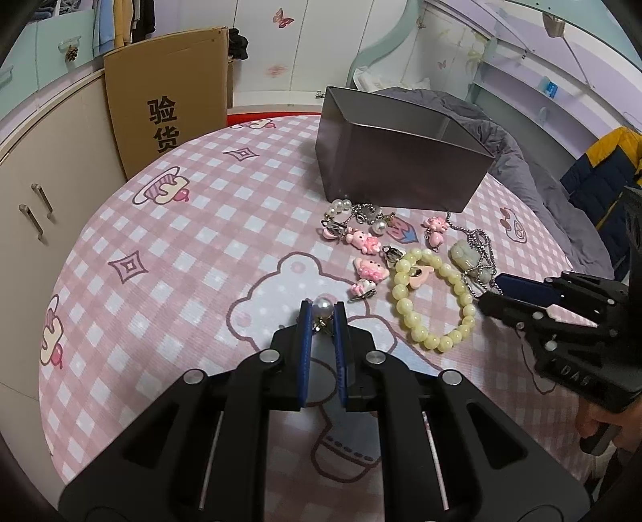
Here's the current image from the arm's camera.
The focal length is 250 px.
Which of the spot at pixel 258,66 and the spot at pixel 309,294 is the camera farther from?
Answer:
the spot at pixel 258,66
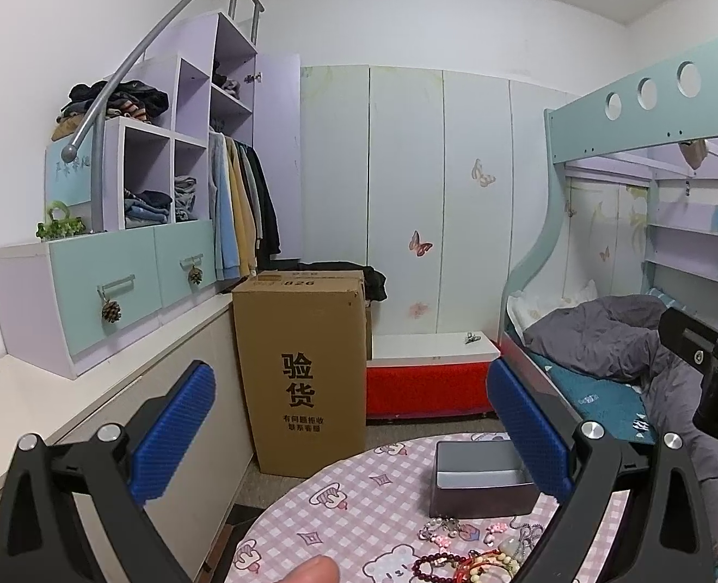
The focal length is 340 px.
Which of the spot at pixel 235,372 and the spot at pixel 498,505 is the camera farther from?
Answer:
the spot at pixel 235,372
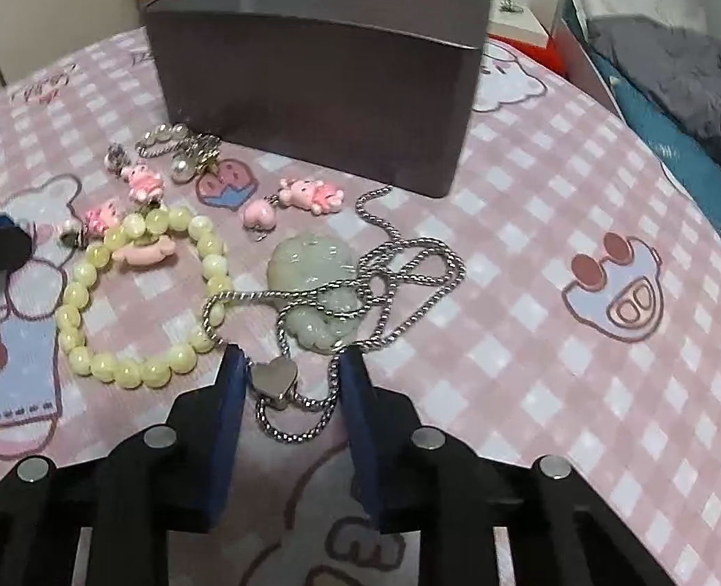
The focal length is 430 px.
Which of the spot at pixel 633,336 and the spot at pixel 530,194 is the camera farther from?
Answer:
the spot at pixel 530,194
